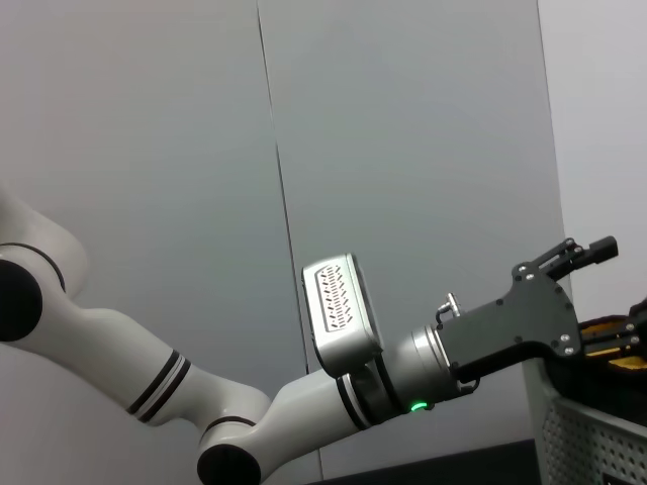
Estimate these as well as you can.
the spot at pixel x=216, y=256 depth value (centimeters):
83
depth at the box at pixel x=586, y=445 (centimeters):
47
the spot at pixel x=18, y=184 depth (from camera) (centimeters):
79
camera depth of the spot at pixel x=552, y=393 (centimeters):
51
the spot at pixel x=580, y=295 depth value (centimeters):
87
